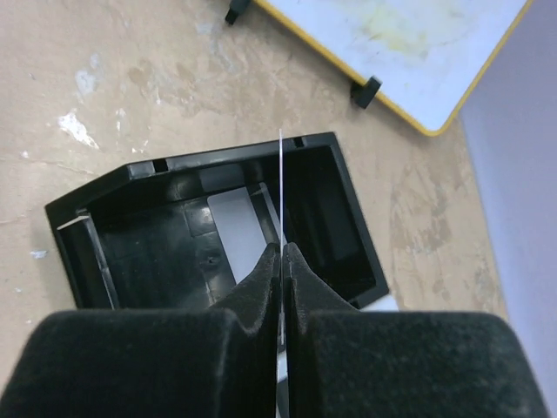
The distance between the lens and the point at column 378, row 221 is 35 cm.
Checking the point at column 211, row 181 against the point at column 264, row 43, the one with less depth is the point at column 211, row 181.
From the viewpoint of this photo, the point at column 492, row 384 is 3 cm away.
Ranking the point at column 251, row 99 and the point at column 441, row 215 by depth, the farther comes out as the point at column 441, row 215.
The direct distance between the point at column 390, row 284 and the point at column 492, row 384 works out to 33 cm.
